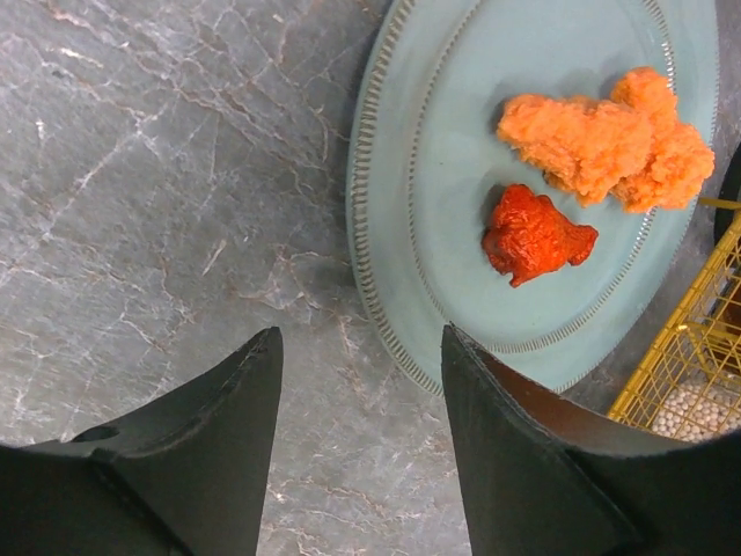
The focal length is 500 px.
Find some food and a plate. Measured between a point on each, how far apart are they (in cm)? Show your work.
Food: pixel (533, 242), depth ≈ 19.1 cm
Plate: pixel (464, 52), depth ≈ 18.2 cm
Difference across the image ≈ 7.4 cm
Depth difference = 19.1 − 18.2 = 0.9 cm
Distance = √(difference across the image² + depth difference²) = √(7.4² + 0.9²) = 7.5 cm
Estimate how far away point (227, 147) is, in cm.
15.3
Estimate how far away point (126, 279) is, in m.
0.149
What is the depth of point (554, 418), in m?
0.079
